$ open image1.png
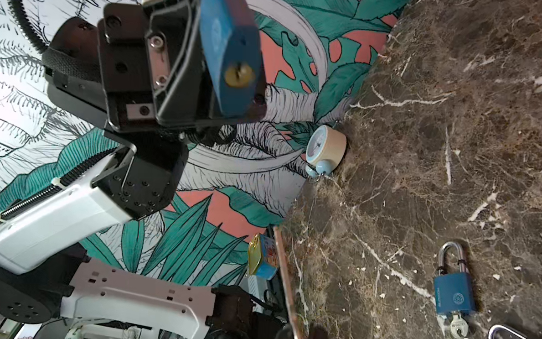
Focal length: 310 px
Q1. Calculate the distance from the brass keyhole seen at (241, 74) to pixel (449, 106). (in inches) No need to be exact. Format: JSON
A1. {"result_in": 16}

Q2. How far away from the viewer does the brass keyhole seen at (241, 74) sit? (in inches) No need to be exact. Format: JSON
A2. {"result_in": 4}

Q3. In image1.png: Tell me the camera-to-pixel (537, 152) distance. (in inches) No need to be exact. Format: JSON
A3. {"result_in": 11}

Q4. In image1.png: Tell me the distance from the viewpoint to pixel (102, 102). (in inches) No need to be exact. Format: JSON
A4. {"result_in": 11}

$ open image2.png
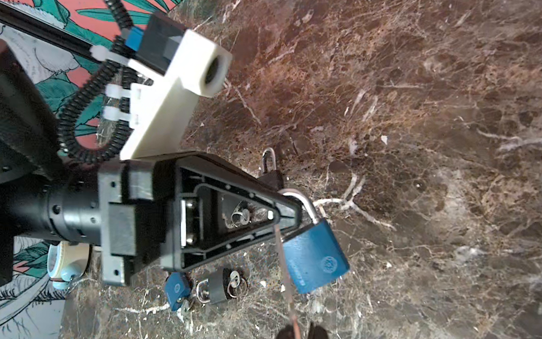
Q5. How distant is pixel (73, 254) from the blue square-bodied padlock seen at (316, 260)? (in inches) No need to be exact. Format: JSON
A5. {"result_in": 24}

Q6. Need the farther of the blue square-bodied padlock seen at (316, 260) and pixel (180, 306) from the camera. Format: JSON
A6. {"result": "pixel (180, 306)"}

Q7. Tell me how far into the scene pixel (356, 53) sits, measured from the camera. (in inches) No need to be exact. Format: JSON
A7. {"result_in": 11}

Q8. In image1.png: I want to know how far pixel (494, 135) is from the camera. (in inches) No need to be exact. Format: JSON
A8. {"result_in": 13}

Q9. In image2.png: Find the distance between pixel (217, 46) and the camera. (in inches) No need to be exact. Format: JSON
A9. {"result_in": 7}

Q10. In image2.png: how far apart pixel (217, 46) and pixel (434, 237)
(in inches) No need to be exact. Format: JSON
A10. {"result_in": 8}

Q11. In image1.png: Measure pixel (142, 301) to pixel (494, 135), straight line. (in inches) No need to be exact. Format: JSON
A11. {"result_in": 20}

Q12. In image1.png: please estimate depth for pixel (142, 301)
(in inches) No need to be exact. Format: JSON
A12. {"result_in": 18}

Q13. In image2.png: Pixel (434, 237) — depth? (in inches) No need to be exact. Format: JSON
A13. {"result_in": 8}

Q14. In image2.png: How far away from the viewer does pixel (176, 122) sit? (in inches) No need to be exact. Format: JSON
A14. {"result_in": 8}

